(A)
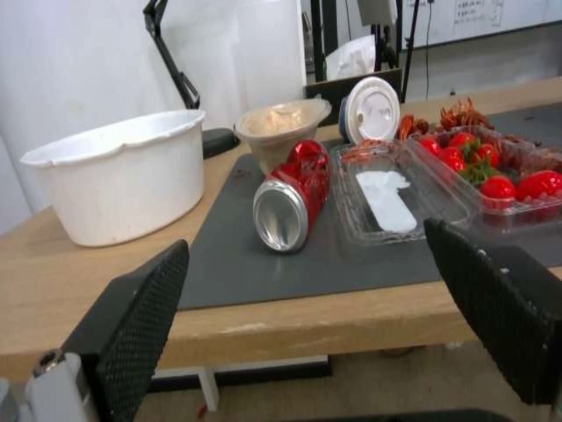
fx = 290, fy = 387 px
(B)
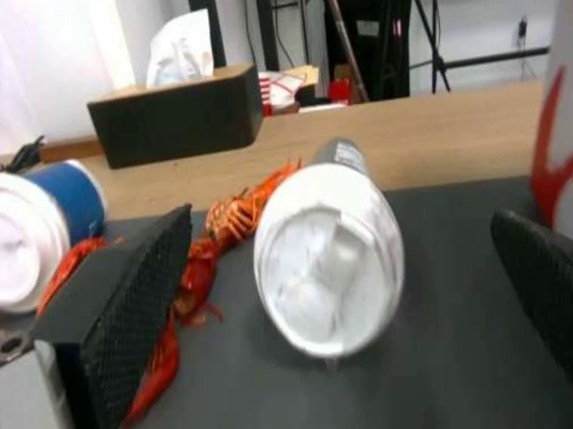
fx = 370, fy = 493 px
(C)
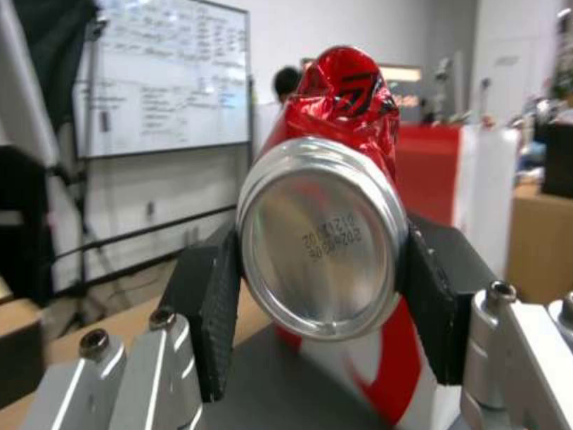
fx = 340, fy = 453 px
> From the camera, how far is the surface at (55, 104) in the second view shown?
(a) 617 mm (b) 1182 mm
a
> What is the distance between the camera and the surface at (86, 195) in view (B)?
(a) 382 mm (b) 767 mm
a
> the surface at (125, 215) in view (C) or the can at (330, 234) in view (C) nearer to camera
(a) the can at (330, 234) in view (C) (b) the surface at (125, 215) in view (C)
a
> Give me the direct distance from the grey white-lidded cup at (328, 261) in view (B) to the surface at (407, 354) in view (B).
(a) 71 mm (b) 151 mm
a
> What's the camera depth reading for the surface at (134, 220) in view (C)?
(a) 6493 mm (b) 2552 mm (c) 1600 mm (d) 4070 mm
b
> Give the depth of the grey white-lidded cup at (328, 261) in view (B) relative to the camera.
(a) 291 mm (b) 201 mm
b
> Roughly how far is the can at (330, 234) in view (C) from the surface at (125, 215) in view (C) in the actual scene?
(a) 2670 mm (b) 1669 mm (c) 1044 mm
a
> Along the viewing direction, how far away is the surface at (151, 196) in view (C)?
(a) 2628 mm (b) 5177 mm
a
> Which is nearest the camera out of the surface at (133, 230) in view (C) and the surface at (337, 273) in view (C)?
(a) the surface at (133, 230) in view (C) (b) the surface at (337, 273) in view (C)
b
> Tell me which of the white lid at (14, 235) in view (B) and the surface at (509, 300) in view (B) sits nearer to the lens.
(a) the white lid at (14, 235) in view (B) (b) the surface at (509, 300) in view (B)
b
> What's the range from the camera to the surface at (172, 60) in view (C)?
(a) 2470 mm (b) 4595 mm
a
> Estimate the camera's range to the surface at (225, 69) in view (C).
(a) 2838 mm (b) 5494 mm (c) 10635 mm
a
